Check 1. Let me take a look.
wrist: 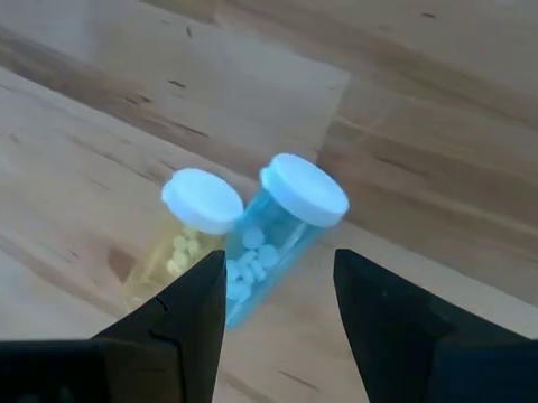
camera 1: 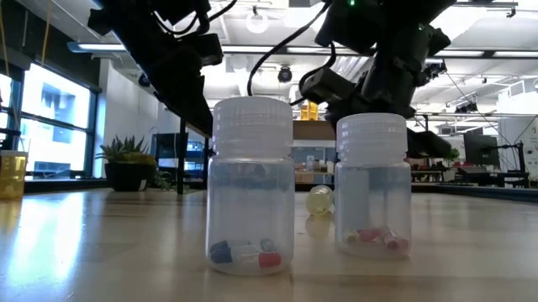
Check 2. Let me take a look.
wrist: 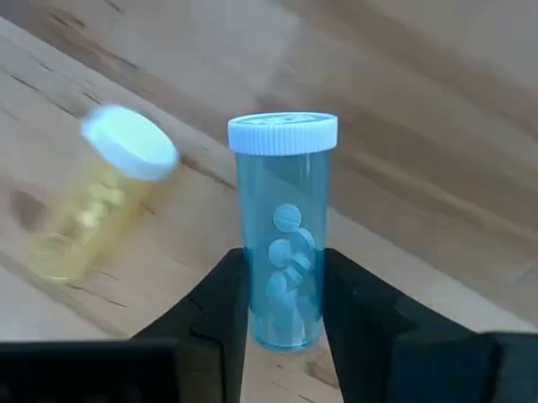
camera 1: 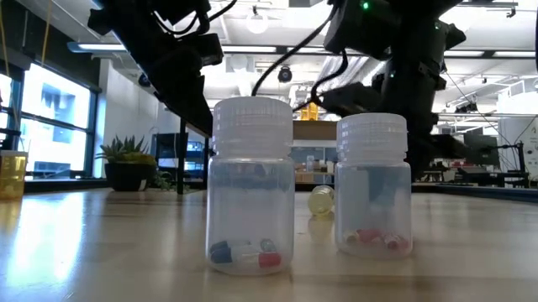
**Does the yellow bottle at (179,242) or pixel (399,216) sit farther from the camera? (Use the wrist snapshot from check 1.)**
the yellow bottle at (179,242)

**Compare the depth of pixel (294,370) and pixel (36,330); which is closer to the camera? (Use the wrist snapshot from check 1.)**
pixel (294,370)

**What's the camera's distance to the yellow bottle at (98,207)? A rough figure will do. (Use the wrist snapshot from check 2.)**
~131mm

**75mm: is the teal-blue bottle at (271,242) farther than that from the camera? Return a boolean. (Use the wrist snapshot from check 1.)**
true

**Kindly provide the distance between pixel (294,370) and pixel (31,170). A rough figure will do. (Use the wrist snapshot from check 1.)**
~147mm

